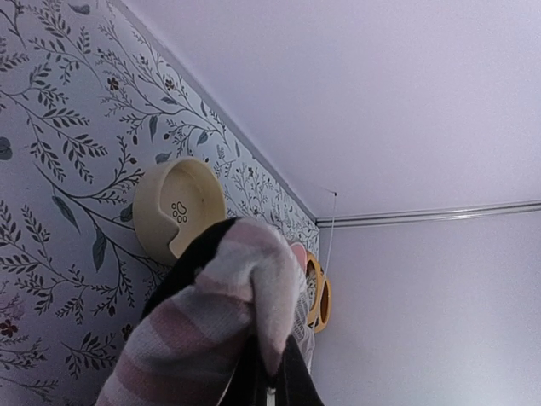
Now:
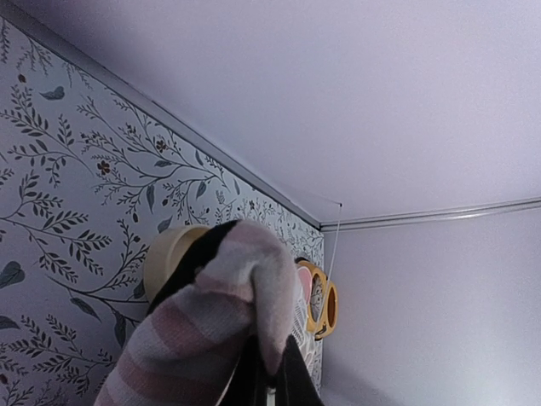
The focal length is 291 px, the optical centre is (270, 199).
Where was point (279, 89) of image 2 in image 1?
[287, 41]
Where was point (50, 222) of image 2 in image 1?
[51, 113]
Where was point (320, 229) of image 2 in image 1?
[316, 223]
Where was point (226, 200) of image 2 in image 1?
[226, 157]
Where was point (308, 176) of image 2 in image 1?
[309, 152]
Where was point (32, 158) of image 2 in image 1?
[49, 53]
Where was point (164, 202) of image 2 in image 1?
[166, 136]
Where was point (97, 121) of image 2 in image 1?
[114, 43]
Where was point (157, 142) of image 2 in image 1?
[166, 80]
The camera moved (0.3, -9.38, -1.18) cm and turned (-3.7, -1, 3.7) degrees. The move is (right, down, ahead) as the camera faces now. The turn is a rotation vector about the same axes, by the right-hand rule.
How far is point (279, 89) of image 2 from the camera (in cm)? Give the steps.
In image 1: (287, 41)
Lens distortion: too large to triangulate
Depth by eye ≈ 33.6 cm
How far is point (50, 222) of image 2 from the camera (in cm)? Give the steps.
In image 1: (51, 113)
Lens distortion: too large to triangulate
Depth by eye ≈ 20.4 cm
